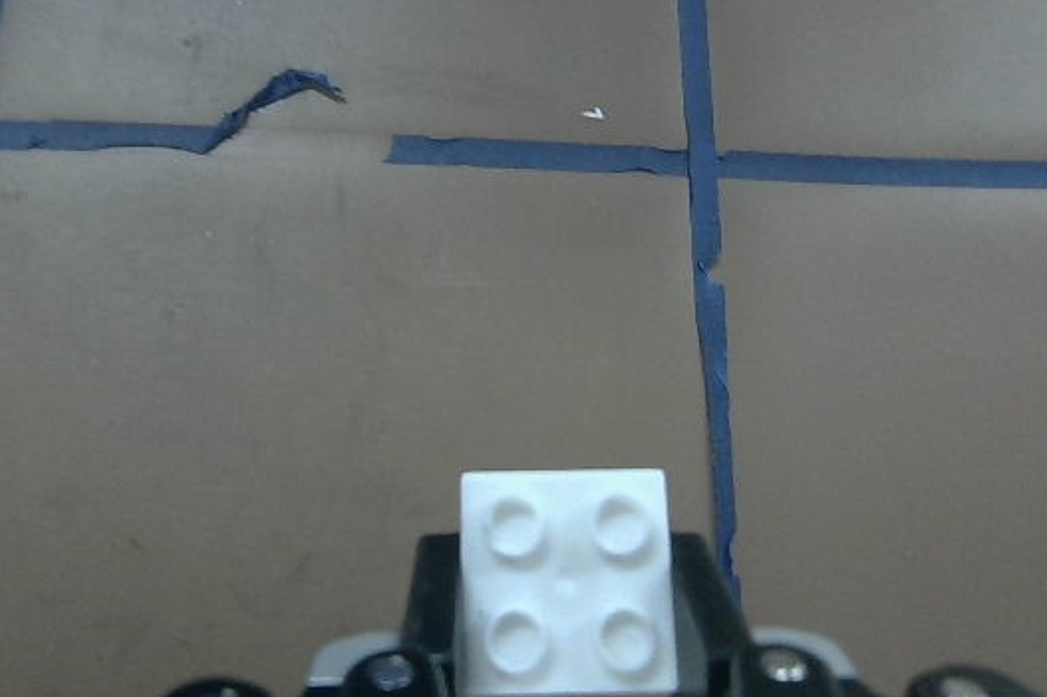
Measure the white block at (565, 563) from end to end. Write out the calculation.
Physical span ≈ 3.1 cm
Opposite edges: (563, 471), (568, 691)
Span in pixels = √((568 - 563)² + (691 - 471)²) = 220 px
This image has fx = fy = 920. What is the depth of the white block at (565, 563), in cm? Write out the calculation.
Depth = focal length × physical span / span in pixels = 920 × 3.1 / 220 = 13.0 cm
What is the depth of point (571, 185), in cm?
30.3
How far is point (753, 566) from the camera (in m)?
0.28
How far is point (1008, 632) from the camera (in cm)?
27.5
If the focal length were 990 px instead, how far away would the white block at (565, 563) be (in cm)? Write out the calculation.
Depth = focal length × physical span / span in pixels = 990 × 3.1 / 220 = 13.9 cm
